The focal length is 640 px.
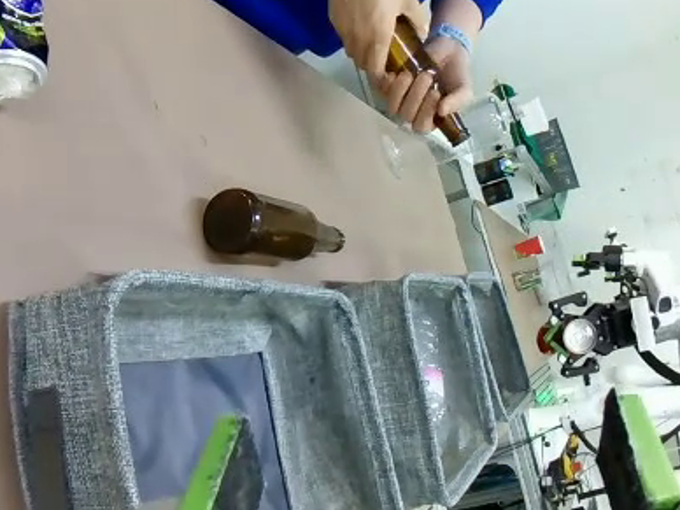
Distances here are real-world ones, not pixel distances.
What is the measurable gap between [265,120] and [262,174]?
77 mm

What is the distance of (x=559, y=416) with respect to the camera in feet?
6.778

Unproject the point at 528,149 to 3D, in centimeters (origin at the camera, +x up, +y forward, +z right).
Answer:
(38.3, 224.1, 69.1)

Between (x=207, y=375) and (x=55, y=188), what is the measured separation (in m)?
0.171

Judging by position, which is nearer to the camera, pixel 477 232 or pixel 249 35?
pixel 249 35

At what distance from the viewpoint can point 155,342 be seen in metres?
0.403

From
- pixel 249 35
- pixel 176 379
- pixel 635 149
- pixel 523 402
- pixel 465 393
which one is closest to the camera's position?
pixel 176 379

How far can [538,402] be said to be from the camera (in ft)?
7.390

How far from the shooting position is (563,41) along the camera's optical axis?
10.265 feet

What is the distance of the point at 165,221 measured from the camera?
46.7cm

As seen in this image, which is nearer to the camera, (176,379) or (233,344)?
(176,379)

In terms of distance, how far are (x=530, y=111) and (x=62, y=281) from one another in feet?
7.115

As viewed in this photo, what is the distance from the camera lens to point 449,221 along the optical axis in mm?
1261

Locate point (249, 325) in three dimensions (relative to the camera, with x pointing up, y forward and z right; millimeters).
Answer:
(-56, 498, -71)

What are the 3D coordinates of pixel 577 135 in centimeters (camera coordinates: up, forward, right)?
(69.5, 351.7, 139.6)

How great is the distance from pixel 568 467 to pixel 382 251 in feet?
5.439

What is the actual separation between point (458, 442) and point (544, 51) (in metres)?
2.952

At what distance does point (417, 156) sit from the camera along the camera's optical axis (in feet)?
3.959

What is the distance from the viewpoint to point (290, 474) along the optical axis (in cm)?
49.2

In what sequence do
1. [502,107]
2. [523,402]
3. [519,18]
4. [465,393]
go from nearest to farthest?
1. [465,393]
2. [523,402]
3. [502,107]
4. [519,18]

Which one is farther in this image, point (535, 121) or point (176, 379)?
point (535, 121)

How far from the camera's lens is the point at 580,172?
3.503m

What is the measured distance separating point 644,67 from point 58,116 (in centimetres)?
369.1
